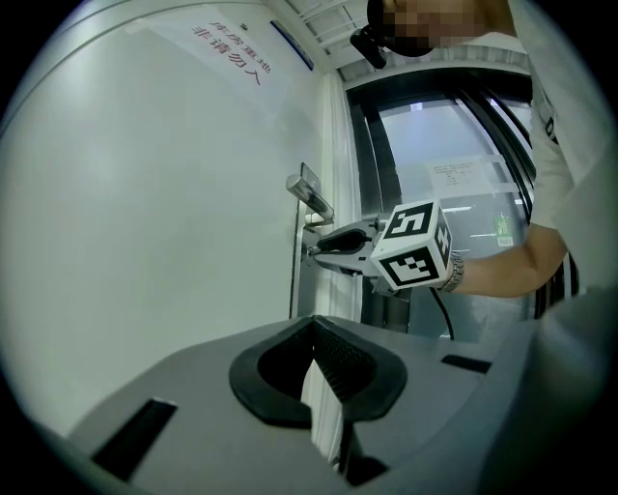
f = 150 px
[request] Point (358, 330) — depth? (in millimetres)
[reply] 81mm.
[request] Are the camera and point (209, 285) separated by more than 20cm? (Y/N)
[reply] N.
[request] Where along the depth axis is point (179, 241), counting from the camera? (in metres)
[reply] 0.113m.
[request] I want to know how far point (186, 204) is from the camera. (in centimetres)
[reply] 12.0cm.
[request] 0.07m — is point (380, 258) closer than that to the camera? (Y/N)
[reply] N.
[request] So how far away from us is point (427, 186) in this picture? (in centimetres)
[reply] 57.2cm.
